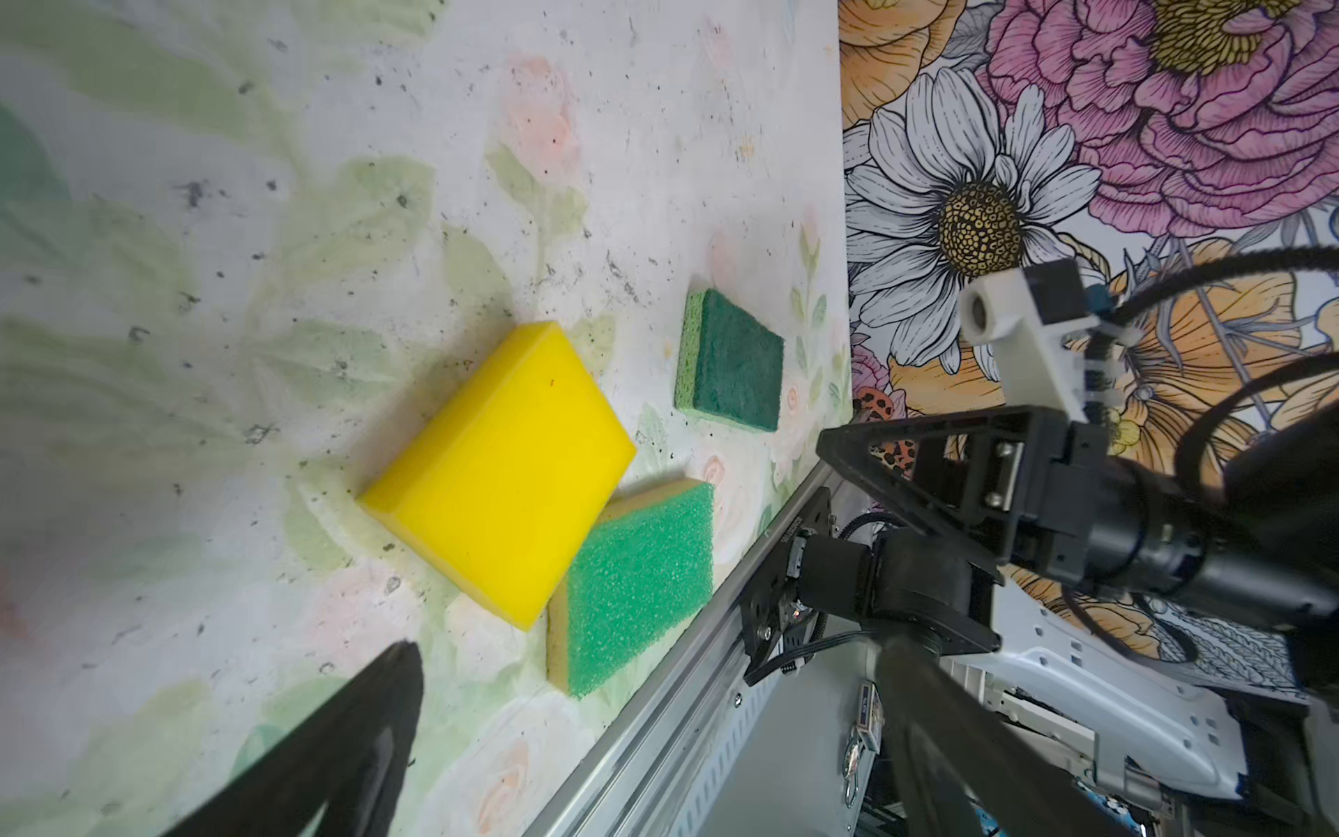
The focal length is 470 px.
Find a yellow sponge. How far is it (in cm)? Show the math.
Pixel: (495, 492)
Endpoints: (439, 569), (600, 392)
Size in pixels = sqrt((600 - 439)**2 + (569 - 392)**2) = 239 px
Actual size ~ 8.3 cm
Depth = focal length * actual size / size in pixels = 470 * 8.3 / 239 = 16.3 cm
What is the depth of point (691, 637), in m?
0.314
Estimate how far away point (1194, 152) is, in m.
0.438
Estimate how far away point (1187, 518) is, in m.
0.211
